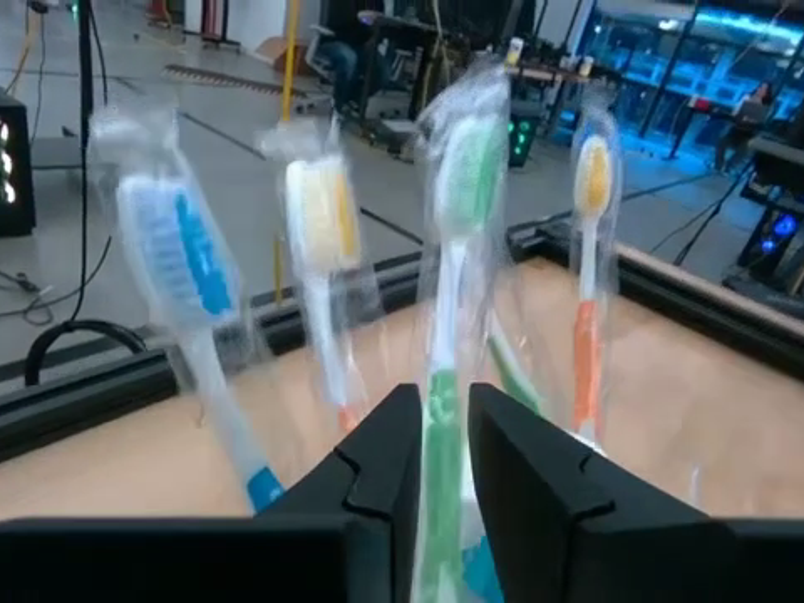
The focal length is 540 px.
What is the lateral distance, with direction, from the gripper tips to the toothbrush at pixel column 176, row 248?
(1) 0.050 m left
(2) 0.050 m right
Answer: (1)
